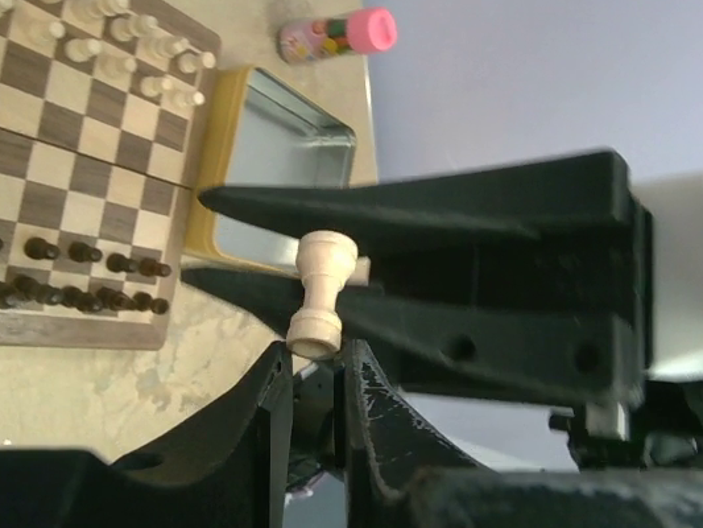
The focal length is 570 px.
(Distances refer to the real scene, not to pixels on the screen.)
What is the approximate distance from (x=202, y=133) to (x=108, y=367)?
0.220 metres

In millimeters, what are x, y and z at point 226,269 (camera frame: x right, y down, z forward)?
(-36, 2, 162)

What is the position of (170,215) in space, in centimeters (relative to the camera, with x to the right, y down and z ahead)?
(-15.7, -4.2, 49.2)

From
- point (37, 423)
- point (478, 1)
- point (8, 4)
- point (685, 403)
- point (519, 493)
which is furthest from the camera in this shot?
point (478, 1)

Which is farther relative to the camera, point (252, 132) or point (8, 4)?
point (252, 132)

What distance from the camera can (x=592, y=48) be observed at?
2.088 ft

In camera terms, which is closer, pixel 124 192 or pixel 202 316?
pixel 124 192

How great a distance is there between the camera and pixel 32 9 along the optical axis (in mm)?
381

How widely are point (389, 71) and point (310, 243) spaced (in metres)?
0.683

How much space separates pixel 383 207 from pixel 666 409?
174 millimetres

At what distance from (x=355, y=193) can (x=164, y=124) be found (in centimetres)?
36.0

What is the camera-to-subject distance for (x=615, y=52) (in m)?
0.625

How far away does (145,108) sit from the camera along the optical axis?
461 millimetres

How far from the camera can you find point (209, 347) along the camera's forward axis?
57.7 cm

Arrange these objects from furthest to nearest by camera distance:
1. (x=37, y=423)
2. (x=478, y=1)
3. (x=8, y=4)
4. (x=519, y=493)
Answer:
1. (x=478, y=1)
2. (x=37, y=423)
3. (x=8, y=4)
4. (x=519, y=493)

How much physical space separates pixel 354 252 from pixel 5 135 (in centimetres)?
32.1

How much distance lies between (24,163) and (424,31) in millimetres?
538

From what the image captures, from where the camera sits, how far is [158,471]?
2.58 inches

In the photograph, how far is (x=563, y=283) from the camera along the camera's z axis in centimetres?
16.6

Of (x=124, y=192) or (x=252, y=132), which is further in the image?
(x=252, y=132)

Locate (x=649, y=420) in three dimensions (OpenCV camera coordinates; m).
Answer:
(0.132, 0.069, 0.251)

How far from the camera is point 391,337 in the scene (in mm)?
161

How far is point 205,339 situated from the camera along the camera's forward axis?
0.571 m
